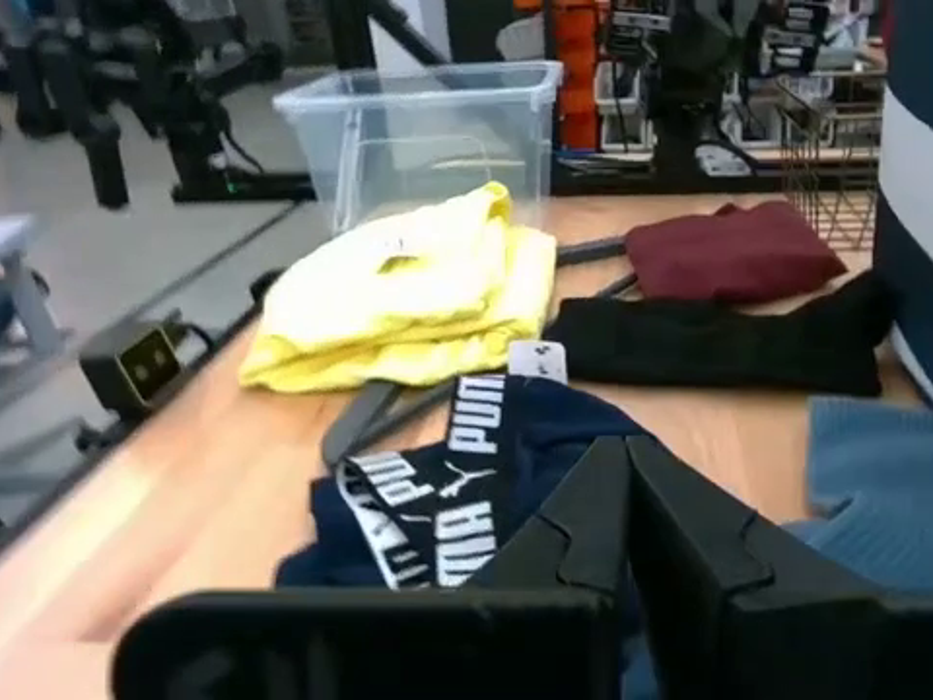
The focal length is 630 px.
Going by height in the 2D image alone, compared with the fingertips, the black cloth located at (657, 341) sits higher.
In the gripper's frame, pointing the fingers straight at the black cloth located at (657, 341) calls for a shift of 6 centimeters to the right and 9 centimeters down.
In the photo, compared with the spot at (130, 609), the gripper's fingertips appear higher.
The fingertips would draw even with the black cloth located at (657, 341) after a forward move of 31 centimeters.
